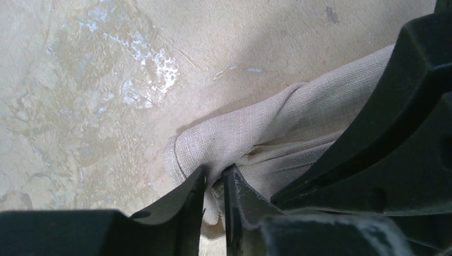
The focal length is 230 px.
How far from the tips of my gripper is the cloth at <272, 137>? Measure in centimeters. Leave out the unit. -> 4.0
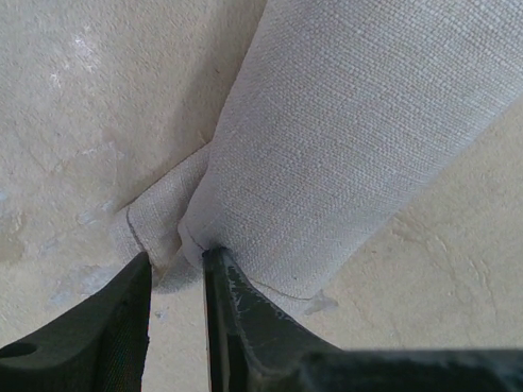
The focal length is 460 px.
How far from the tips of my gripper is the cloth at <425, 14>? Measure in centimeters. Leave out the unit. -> 9.6
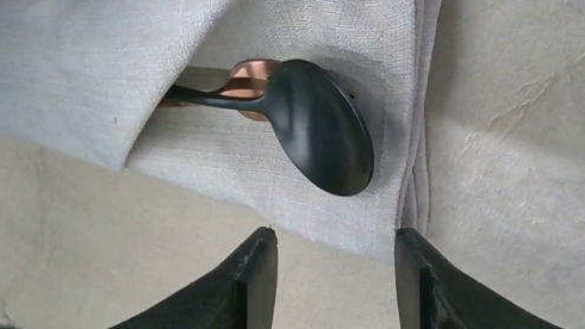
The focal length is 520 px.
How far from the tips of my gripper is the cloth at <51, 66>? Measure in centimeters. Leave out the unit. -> 14.6
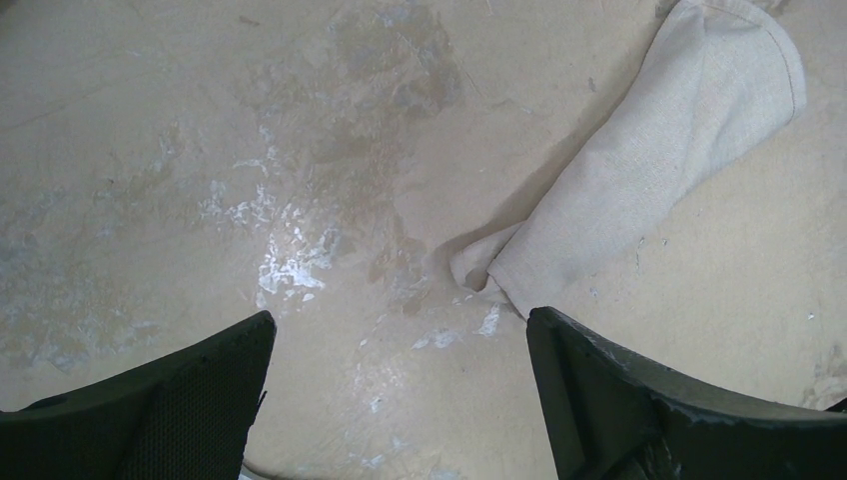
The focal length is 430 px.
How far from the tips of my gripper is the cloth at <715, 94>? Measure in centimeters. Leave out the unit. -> 27.6
